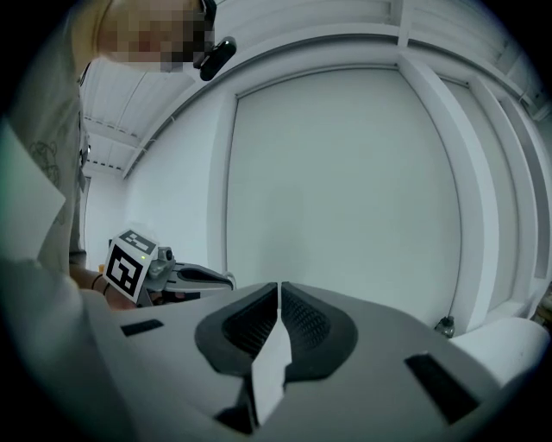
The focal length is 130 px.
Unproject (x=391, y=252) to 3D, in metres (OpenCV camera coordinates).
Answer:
(0.573, 0.165, 0.537)

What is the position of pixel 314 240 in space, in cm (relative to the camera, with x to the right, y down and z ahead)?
(18.7, 10.7, 67.4)

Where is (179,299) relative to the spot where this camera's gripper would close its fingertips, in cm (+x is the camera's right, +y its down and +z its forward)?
(-15.4, 7.5, 5.5)

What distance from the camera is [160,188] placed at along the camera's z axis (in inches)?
41.13

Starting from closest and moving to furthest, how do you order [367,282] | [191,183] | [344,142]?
[367,282] < [344,142] < [191,183]

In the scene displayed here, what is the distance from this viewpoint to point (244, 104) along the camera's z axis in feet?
3.036

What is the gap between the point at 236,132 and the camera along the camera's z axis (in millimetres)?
915

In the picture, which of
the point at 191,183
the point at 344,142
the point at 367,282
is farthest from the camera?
the point at 191,183

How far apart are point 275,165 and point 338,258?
650 millimetres

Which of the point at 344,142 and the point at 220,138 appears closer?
the point at 344,142

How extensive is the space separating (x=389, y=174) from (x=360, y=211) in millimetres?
268

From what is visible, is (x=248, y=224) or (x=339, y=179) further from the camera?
(x=248, y=224)

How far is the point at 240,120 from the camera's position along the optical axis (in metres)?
0.917

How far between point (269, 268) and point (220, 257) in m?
0.344

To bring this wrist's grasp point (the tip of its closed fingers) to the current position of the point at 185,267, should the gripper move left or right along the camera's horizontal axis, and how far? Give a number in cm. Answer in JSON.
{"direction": "left", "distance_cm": 17.5}

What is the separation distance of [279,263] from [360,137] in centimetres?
87.7

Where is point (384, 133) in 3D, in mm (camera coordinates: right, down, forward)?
(621, -514, 559)

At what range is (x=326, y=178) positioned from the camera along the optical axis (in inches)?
26.36

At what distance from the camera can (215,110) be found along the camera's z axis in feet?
2.717

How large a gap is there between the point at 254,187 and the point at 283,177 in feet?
0.662

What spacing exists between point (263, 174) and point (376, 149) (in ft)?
2.265

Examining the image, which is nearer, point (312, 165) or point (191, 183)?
point (312, 165)

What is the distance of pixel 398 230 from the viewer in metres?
0.530

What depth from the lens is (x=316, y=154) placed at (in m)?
0.693

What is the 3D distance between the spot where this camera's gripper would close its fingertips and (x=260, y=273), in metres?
0.716

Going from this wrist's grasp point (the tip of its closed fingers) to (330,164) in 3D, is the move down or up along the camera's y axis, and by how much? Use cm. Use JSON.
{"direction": "up", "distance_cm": 36.3}

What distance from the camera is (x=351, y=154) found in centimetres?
62.7
